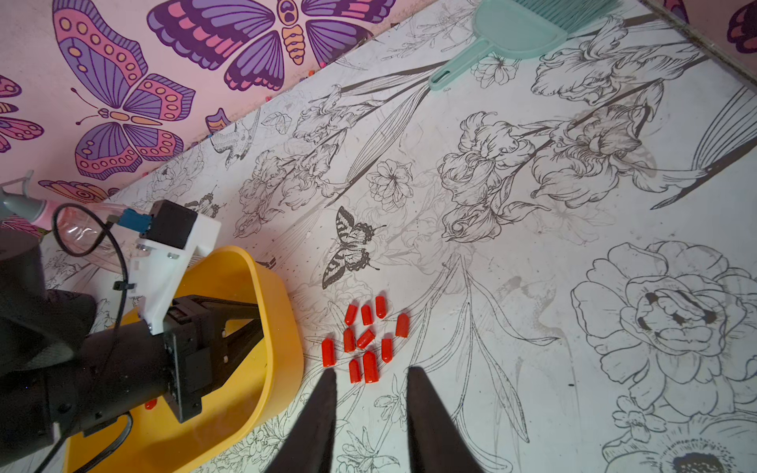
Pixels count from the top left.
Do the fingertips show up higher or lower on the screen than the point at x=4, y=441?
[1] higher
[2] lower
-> 1
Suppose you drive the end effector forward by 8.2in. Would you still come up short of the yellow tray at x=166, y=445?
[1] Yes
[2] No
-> 2
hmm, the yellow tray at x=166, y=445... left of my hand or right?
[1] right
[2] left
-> 2
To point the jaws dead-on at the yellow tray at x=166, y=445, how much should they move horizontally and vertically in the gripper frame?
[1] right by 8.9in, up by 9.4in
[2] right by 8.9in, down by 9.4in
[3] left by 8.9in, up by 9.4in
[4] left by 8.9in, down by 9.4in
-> 4
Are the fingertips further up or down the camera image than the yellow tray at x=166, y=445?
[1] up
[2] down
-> 1
